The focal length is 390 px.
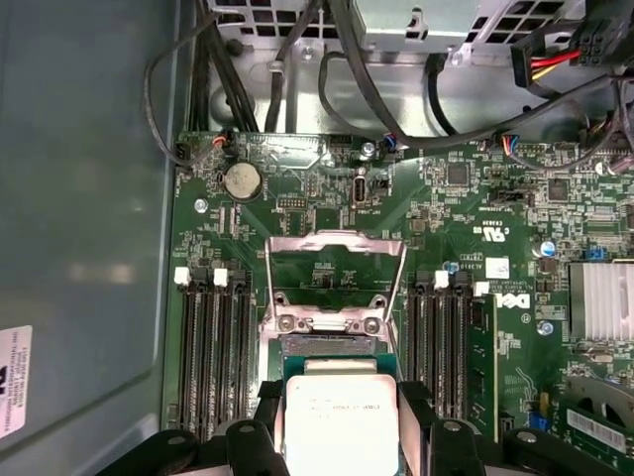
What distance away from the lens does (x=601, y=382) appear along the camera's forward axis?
170 mm

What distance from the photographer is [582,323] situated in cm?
20.7

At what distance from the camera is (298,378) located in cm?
14.7

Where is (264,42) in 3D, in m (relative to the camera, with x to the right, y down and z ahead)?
(-0.033, -0.125, 0.243)

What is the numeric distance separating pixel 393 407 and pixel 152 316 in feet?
0.43

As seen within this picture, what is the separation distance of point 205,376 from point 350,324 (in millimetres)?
83

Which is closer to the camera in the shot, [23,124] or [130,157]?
[23,124]

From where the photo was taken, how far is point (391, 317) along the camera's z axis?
0.707 ft

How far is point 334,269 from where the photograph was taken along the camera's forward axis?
0.723 ft

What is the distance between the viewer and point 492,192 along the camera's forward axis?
0.736 ft

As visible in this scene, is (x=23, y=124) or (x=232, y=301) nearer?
(x=23, y=124)

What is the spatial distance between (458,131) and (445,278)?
9.7 cm

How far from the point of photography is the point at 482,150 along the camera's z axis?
22.6 centimetres

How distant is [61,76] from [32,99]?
0.02 meters

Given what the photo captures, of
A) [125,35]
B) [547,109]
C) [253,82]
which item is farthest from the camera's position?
[253,82]

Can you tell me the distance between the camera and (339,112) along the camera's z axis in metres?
0.24

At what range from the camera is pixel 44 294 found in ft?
0.40

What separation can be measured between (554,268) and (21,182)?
24.3cm

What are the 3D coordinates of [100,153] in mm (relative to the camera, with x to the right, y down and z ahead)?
(-85, -35, 152)

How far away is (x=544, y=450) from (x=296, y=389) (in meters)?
0.08

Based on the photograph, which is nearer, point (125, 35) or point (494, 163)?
point (125, 35)

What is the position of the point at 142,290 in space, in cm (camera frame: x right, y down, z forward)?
(-8.6, 2.3, 19.3)

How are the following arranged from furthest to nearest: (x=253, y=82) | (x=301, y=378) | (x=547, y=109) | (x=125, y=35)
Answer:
(x=253, y=82) → (x=547, y=109) → (x=125, y=35) → (x=301, y=378)
